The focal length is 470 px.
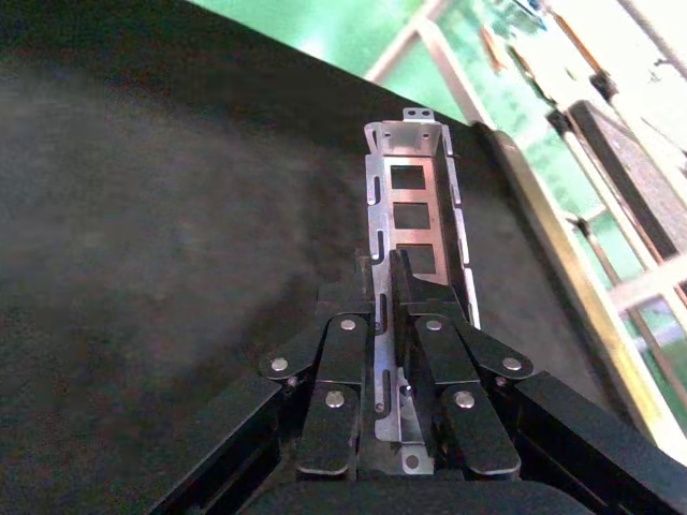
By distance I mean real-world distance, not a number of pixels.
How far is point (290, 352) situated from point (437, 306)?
0.045 metres

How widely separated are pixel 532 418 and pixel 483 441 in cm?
1.9

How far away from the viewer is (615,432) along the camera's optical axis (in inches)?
3.33

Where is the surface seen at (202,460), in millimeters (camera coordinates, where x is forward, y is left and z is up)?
(81, 25, -35)

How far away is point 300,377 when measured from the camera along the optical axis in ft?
0.352

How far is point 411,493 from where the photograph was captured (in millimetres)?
68

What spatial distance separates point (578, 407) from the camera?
0.300 feet

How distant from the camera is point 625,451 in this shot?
0.263ft

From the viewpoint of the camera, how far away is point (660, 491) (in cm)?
7.2

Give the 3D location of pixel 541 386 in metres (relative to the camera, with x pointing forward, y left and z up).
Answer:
(0.098, -0.042, -0.028)

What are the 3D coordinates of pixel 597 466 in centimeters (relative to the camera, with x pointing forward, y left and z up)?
(8.2, -4.6, -3.8)

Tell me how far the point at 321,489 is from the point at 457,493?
2.0 centimetres

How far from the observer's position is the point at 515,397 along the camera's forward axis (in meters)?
0.099

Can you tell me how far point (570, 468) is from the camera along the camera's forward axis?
0.089 meters

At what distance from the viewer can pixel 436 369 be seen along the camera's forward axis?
10.3cm
